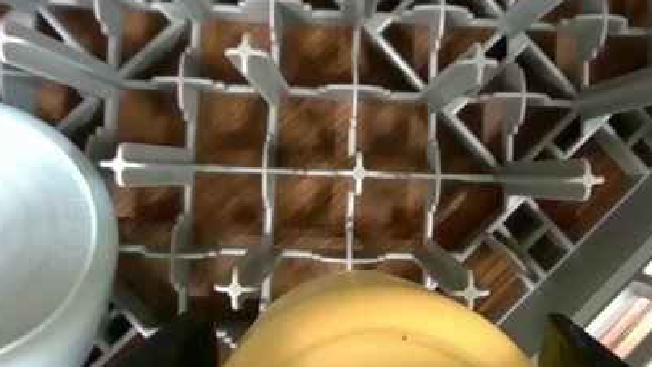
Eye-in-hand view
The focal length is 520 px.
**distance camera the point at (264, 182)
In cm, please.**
Roughly 24.3 cm

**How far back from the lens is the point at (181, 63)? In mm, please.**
Roughly 230 mm

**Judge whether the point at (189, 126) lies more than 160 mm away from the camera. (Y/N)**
Y

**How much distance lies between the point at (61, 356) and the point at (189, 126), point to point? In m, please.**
Roughly 0.110 m

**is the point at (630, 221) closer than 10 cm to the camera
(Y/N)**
N

